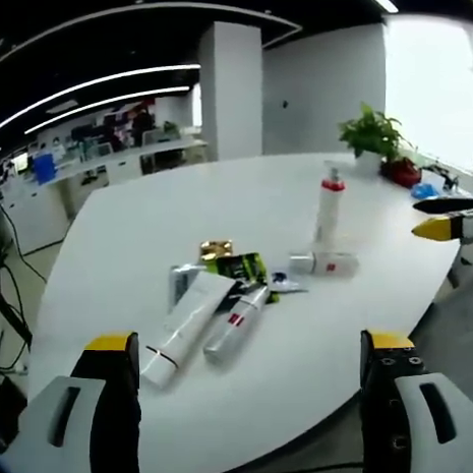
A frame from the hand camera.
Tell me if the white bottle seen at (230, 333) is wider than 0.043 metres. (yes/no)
no

